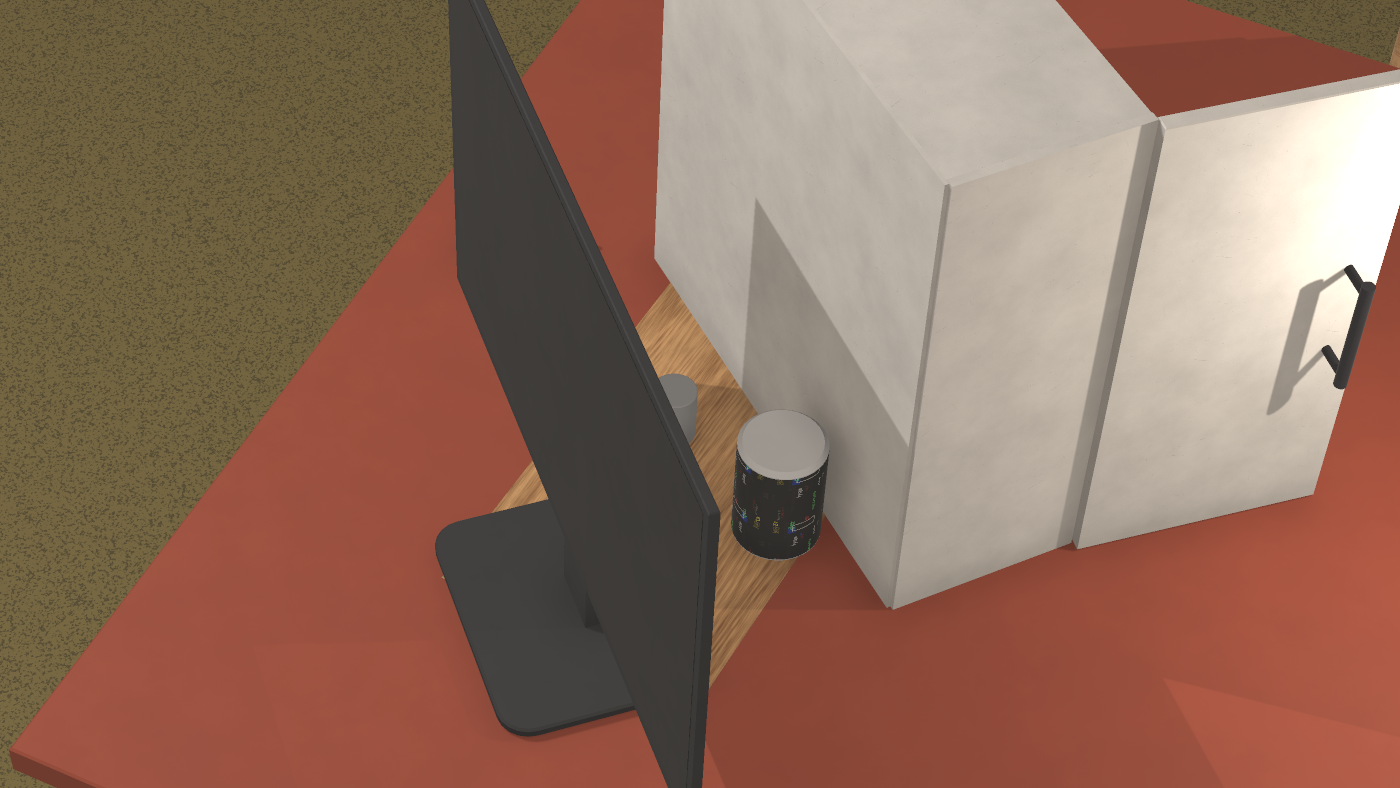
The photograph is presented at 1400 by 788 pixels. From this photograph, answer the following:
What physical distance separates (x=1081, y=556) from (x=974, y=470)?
0.18 m

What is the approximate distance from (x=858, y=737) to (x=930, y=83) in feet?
1.73

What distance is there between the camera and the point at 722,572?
2.41 m

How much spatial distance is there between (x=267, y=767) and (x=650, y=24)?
91.8cm

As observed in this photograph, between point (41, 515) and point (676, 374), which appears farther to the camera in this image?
point (41, 515)

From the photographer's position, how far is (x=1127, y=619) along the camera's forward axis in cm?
239.6

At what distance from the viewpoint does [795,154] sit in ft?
7.46

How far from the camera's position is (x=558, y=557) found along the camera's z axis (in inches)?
94.61

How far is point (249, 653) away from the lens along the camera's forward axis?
7.677 feet

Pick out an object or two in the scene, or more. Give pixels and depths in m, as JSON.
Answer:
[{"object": "can", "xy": [779, 484], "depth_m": 2.346}]

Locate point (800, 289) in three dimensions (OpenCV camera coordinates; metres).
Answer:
(0.080, -0.083, 2.350)

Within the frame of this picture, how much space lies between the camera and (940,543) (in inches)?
92.77

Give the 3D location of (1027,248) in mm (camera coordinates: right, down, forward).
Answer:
(235, -105, 2132)

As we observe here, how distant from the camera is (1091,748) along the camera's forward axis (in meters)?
2.31

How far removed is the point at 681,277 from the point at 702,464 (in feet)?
0.64

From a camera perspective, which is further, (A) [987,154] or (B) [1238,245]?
(B) [1238,245]

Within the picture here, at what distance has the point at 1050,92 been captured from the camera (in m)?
2.11
